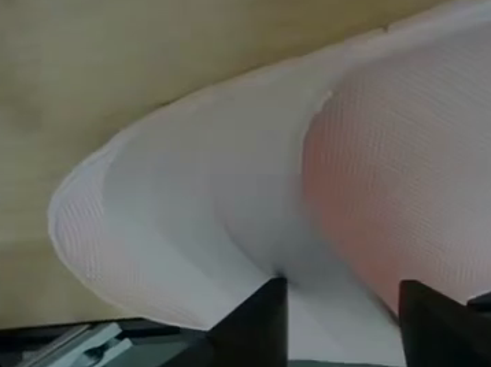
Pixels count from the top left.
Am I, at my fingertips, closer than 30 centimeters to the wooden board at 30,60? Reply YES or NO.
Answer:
YES.
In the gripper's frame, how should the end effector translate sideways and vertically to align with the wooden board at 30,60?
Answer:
Left: 10.1 centimeters, up: 5.8 centimeters.
